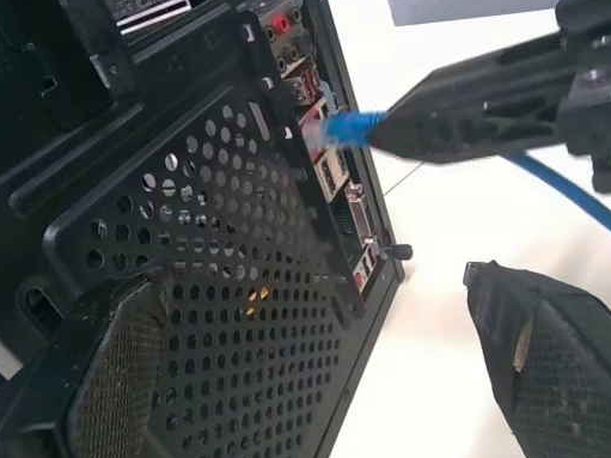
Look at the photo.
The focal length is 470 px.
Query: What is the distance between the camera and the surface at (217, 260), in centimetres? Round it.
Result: 15 cm.
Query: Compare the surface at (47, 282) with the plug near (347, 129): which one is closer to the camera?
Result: The surface at (47, 282).
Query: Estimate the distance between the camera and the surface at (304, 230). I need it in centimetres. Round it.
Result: 19 cm.
